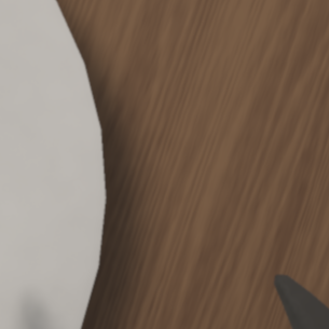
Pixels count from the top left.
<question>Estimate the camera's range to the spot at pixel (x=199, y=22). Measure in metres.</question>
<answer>0.146 metres.</answer>
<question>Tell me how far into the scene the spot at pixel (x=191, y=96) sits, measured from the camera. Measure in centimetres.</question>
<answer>14.5 centimetres.</answer>
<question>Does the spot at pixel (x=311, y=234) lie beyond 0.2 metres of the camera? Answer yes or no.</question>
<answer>No.</answer>
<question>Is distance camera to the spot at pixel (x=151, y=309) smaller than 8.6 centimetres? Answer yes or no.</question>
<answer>No.</answer>
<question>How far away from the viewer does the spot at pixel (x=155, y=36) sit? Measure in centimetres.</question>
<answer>14.5 centimetres.</answer>
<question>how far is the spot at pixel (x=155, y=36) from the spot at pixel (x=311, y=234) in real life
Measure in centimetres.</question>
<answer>10.1 centimetres.</answer>
